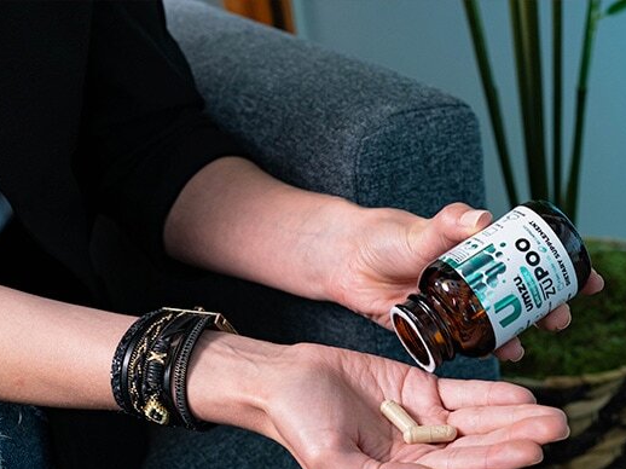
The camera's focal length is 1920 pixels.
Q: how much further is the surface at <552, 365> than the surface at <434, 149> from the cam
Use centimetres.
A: 19.5 centimeters
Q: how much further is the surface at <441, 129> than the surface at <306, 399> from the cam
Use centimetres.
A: 19.4 centimeters
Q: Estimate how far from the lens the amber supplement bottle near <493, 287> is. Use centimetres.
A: 103.7 centimeters
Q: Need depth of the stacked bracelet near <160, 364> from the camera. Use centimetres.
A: 111.8 centimeters
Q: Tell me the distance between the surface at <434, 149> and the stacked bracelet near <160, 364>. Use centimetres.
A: 25.3 centimeters
